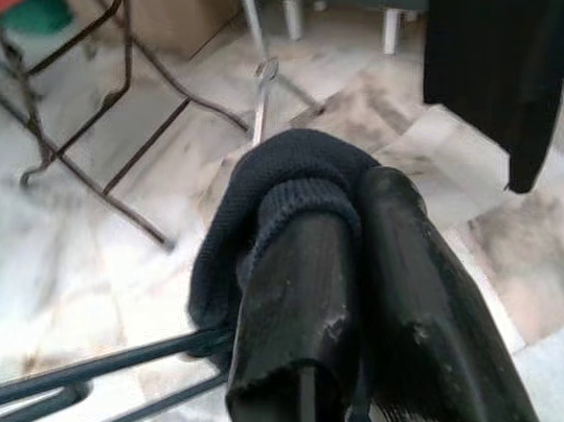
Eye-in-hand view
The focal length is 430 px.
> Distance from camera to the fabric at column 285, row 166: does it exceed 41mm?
Yep.
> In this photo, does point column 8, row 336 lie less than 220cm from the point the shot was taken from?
Yep.
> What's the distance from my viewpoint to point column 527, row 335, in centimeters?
82.2cm.
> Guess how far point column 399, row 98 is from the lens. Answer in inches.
51.7in.
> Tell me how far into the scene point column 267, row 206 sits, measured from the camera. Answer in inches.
3.1in.
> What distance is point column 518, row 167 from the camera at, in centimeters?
75.6cm.
